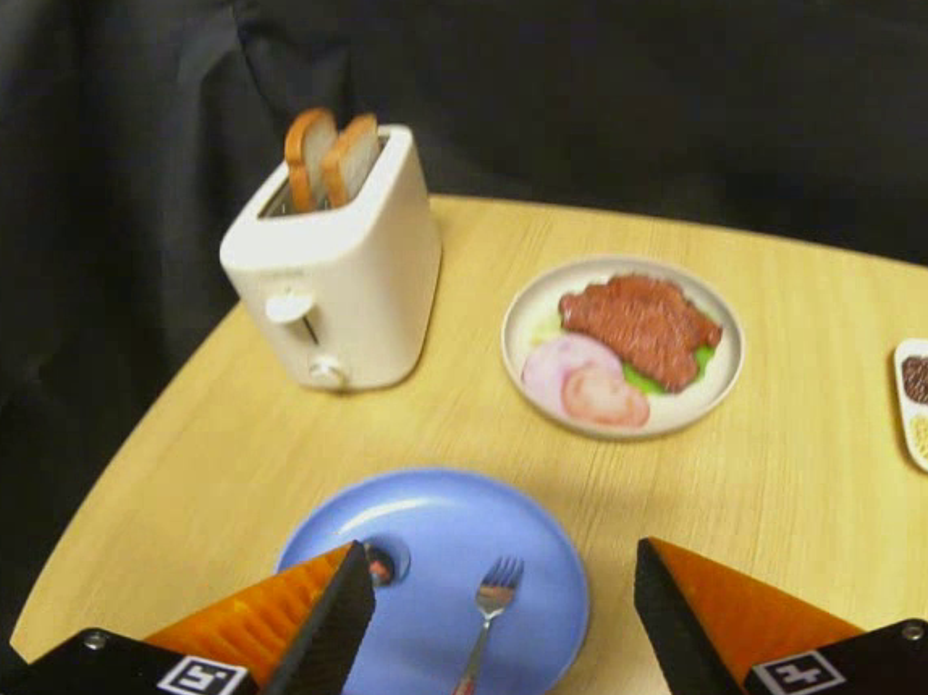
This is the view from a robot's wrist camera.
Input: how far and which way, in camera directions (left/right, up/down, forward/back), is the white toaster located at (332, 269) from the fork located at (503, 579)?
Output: Left: 11.2 cm; up: 22.6 cm; forward: 3.0 cm
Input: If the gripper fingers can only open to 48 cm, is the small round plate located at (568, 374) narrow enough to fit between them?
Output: Yep
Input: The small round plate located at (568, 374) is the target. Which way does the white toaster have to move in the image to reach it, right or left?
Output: Right
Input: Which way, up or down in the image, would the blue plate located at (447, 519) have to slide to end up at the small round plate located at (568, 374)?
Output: Up
